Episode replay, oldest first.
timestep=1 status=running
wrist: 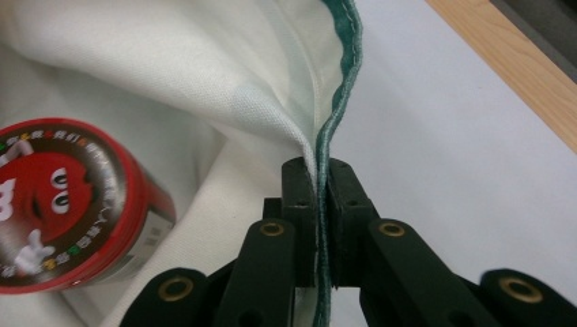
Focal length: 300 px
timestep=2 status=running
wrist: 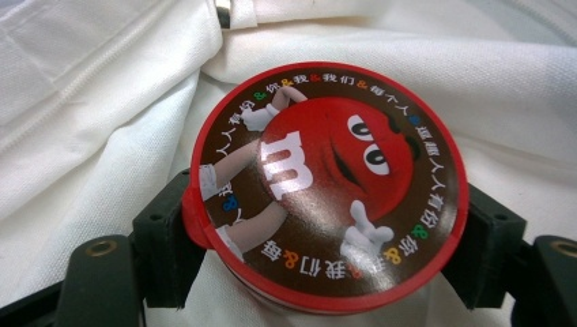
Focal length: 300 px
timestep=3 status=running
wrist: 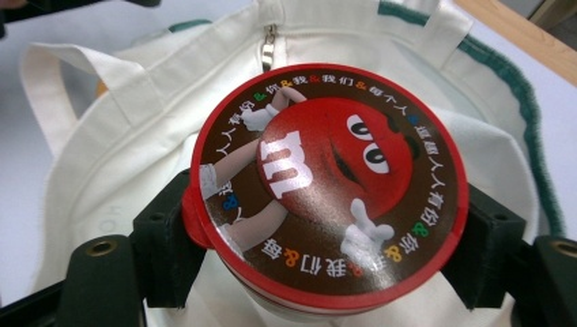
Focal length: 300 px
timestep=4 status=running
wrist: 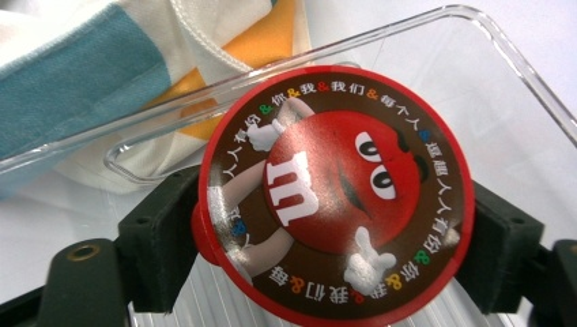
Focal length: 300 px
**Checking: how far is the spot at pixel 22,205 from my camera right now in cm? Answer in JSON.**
{"result_cm": 14.7}

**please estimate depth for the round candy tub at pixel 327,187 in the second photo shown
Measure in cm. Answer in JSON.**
{"result_cm": 6.6}

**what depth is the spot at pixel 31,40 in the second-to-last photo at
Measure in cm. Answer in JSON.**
{"result_cm": 28.7}

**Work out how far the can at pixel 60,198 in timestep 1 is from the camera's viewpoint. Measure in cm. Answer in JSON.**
{"result_cm": 10.3}

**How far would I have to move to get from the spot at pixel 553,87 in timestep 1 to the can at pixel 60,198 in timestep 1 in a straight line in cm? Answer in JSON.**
{"result_cm": 38.8}

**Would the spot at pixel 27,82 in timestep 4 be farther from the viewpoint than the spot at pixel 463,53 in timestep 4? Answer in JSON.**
{"result": false}

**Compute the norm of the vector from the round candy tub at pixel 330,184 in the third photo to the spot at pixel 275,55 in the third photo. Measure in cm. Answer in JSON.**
{"result_cm": 17.6}

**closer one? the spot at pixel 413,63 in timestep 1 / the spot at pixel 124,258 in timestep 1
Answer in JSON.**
{"result": "spot at pixel 124,258 in timestep 1"}

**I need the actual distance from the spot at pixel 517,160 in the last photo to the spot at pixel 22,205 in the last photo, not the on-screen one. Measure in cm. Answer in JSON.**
{"result_cm": 25.4}

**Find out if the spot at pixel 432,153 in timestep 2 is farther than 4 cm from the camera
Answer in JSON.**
{"result": true}

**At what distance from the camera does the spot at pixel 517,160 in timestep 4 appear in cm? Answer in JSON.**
{"result_cm": 15.3}

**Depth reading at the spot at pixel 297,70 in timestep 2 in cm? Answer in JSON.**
{"result_cm": 8.0}

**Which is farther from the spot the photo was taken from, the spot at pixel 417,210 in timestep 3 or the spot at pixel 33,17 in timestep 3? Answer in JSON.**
{"result": "spot at pixel 33,17 in timestep 3"}

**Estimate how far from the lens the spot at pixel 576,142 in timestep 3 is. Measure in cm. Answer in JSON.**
{"result_cm": 26.2}

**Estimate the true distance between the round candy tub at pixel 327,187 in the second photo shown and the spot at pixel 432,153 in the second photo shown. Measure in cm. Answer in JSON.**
{"result_cm": 2.6}

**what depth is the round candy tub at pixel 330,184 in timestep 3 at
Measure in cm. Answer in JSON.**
{"result_cm": 7.4}

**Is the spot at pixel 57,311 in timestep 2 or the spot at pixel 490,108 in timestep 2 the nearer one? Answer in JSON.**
{"result": "spot at pixel 57,311 in timestep 2"}

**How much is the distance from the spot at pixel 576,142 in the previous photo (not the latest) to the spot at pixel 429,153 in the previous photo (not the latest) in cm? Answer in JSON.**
{"result_cm": 28.6}

